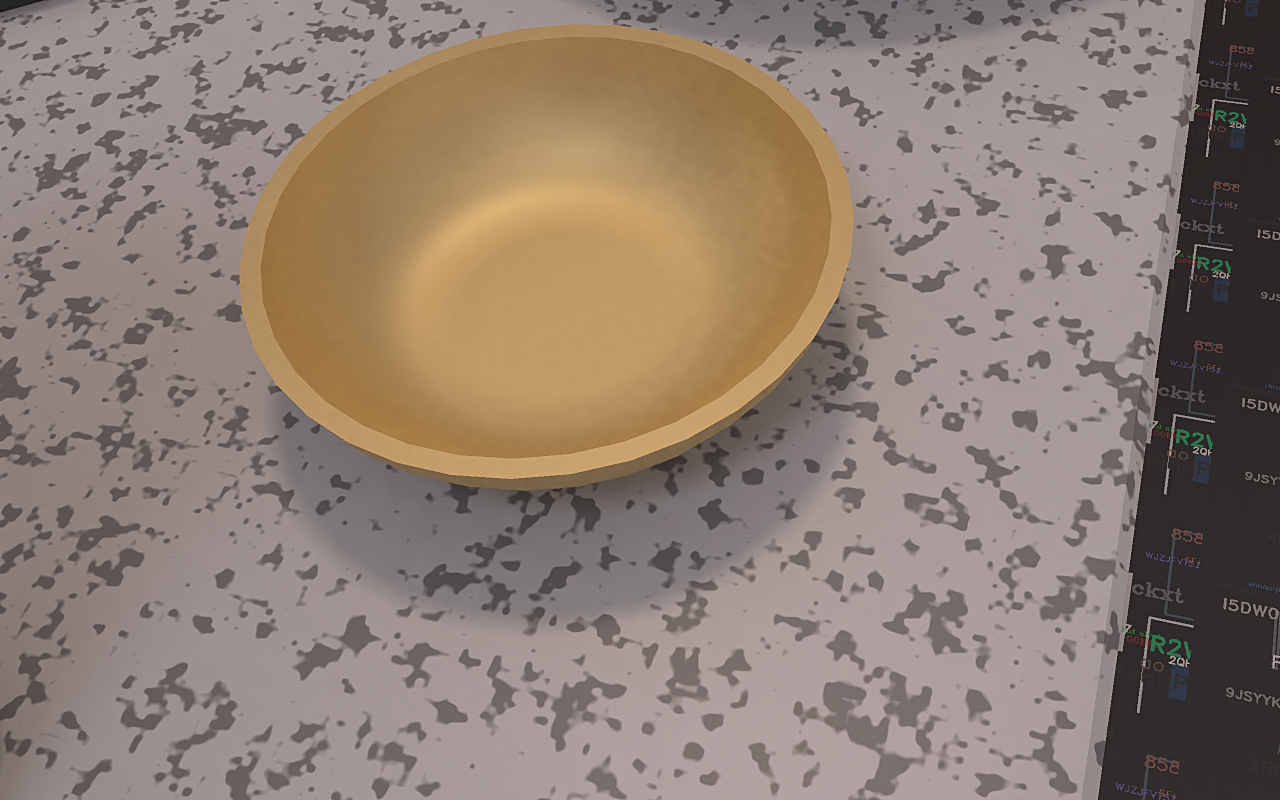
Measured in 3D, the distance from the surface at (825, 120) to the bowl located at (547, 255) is 5 centimetres.
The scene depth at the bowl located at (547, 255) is 23 centimetres.
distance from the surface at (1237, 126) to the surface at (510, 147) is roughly 119 centimetres
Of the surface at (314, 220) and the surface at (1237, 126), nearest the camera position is the surface at (314, 220).
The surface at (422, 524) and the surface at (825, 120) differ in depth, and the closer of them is the surface at (422, 524).
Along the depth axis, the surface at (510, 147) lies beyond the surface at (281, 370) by 4 centimetres.
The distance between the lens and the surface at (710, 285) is 23 centimetres.
